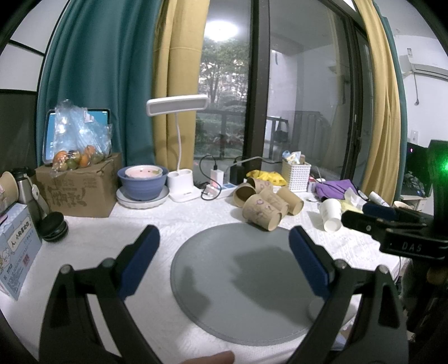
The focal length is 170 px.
Input: Could you tell me whether the brown paper cup at <257, 210> would fit into a gap 10 centimeters wide?
(A) No
(B) Yes
Output: B
Input: What's the distance from my viewpoint to the brown paper cup at <257, 210>?
(A) 40 centimeters
(B) 26 centimeters
(C) 17 centimeters
Output: A
